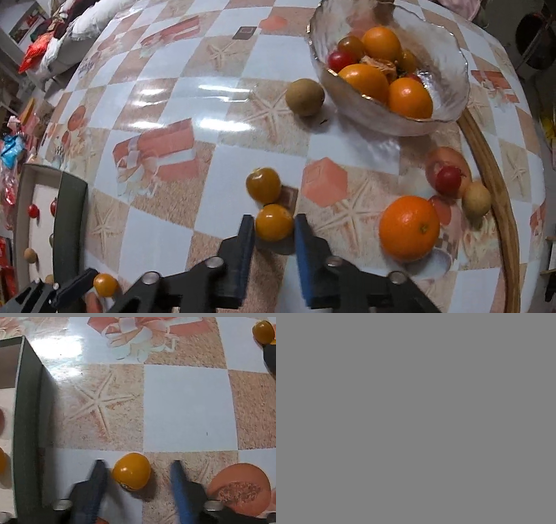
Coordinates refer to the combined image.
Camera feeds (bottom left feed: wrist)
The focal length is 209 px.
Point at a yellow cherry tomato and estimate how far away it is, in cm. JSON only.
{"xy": [131, 471], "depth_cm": 11.0}
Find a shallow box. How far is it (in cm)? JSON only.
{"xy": [24, 397], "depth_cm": 11.6}
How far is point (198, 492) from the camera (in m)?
0.087
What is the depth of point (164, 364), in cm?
15.0
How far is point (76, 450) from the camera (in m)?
0.129
